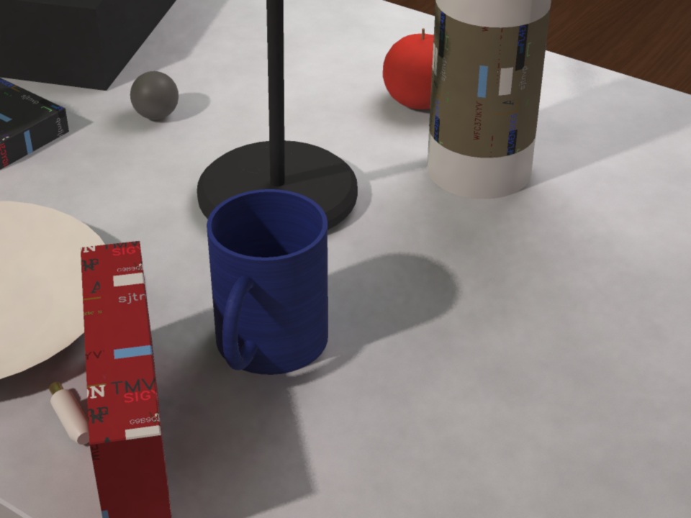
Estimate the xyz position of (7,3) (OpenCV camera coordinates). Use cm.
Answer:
(-30.4, -23.0, 111.7)

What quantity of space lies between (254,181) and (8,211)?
0.193 metres

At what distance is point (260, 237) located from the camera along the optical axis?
2.855 feet

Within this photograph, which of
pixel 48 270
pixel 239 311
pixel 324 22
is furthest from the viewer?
pixel 324 22

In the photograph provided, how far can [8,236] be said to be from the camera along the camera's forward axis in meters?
0.954

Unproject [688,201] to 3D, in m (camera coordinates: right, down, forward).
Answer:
(0.280, -0.047, 1.013)

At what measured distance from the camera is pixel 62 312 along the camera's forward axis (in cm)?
88.7

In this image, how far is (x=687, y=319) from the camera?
35.25 inches

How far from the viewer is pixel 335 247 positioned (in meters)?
0.961

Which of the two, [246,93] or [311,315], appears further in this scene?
[246,93]

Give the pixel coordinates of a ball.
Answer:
(154, 95)

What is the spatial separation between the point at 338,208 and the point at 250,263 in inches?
7.78

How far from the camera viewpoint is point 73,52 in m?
1.132

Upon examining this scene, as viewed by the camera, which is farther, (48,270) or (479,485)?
(48,270)

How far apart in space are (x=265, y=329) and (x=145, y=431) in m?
0.162

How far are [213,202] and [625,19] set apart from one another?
7.747 ft

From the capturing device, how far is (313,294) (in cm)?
82.3

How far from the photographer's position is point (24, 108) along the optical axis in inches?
42.35

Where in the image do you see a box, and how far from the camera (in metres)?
(122, 385), 0.707 metres
